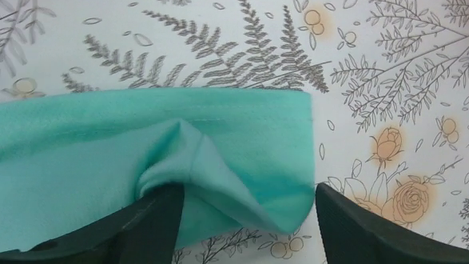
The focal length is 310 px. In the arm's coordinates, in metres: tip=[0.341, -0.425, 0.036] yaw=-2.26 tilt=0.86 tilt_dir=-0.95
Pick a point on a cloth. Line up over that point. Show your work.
Cloth: at (82, 154)
Spot straight below the gripper: (246, 189)
Error right in the image ≈ -0.071 m
Error up in the image ≈ 0.018 m
Image right, in the arm's axes = (cos(yaw), sin(yaw)) = (cos(-2.26), sin(-2.26)) = (-0.636, -0.772)
Image up, in the arm's axes = (-sin(yaw), cos(yaw)) = (0.772, -0.636)
Move = error right · image right + error up · image up = -0.071 · (-0.636, -0.772) + 0.018 · (0.772, -0.636) = (0.059, 0.043) m
Goal = tip + move = (0.341, -0.425) + (0.059, 0.043) = (0.400, -0.382) m
Length of the move = √(0.059² + 0.043²) = 0.073 m
Lined up to begin with (within 0.02 m)? 0.073 ≥ 0.02, so no
